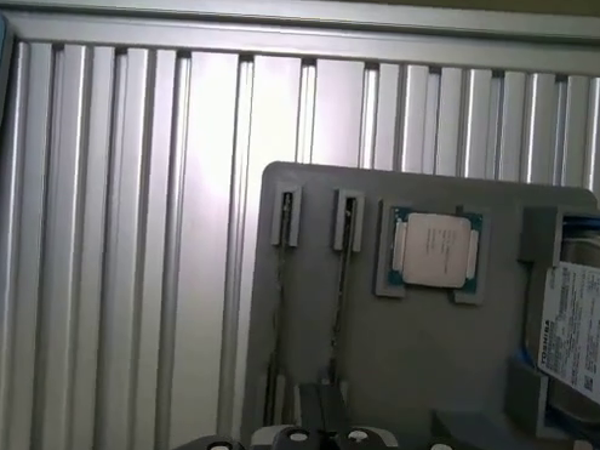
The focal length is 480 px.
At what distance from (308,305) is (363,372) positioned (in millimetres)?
54

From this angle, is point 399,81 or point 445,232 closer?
point 445,232

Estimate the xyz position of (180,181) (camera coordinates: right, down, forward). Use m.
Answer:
(-0.076, -0.028, 0.300)

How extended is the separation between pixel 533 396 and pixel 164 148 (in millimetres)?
260

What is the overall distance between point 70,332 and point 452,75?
0.293 metres

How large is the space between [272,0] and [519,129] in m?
0.176

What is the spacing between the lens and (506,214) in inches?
11.75

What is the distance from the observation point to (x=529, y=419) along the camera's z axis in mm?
271

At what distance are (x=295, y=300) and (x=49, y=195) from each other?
0.561 ft

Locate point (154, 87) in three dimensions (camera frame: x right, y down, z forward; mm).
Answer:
(-93, -87, 299)

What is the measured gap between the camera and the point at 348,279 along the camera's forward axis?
295 mm

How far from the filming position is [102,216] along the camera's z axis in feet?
0.975

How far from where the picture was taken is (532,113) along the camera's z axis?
30.6 cm

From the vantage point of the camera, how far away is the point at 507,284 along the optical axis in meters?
0.299

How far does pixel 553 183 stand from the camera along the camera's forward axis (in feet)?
1.007

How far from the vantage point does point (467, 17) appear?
0.301 meters

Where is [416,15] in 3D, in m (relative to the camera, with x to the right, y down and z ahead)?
(0.073, -0.132, 0.300)

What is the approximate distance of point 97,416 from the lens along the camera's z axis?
299 mm

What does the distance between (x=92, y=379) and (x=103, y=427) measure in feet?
0.105
